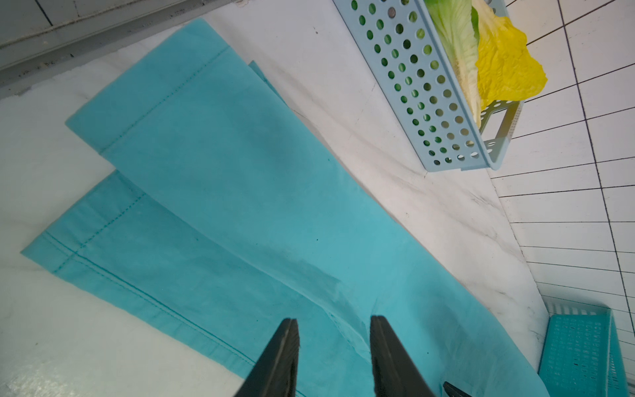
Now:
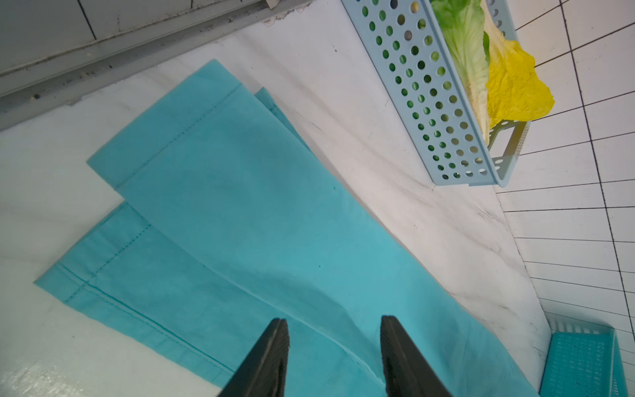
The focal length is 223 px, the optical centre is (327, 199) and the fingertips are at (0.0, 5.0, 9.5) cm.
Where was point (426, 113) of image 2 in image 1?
[414, 96]
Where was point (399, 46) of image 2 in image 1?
[383, 25]
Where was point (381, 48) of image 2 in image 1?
[365, 28]
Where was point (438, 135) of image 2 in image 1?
[427, 118]
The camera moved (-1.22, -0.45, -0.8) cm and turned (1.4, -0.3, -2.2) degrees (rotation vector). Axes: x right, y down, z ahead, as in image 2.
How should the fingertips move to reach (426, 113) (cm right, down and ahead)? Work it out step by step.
Match in image 1: (414, 96)
Lens distortion: small
Corrected for the turn = (414, 96) rotated by (-1.4, 0.3, 2.2) degrees = (418, 106)
Parallax in x = 418 - 426 = -8 px, too small to triangulate
Depth ~ 26.4 cm
Right of the camera ~ 11.6 cm
Down from the camera ~ -9.5 cm
From the fingertips = (right, down, depth) - fingertips = (11.6, -9.5, 26.4) - (0.0, 5.0, 9.5) = (11.6, -14.5, 16.9) cm
Between the fingers? no
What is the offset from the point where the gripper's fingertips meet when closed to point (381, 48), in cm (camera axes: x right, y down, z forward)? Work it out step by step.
Match in image 1: (365, 28)
Lens distortion: small, but non-square pixels can throw off triangulation
Depth ~ 24.9 cm
Right of the camera ~ 6.0 cm
Down from the camera ~ -15.8 cm
From the fingertips = (right, down, depth) - fingertips = (6.0, -15.8, 24.9) - (0.0, 5.0, 9.5) = (6.0, -20.8, 15.4) cm
Between the fingers? no
